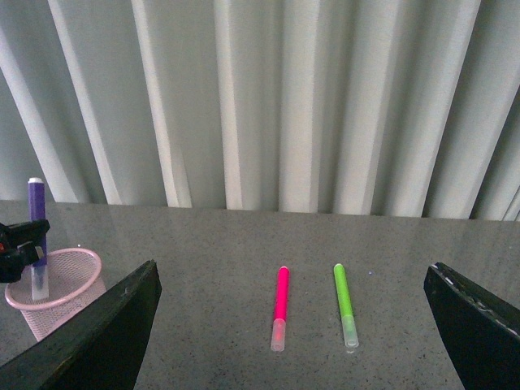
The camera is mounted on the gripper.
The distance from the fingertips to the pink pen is 35.7 centimetres.
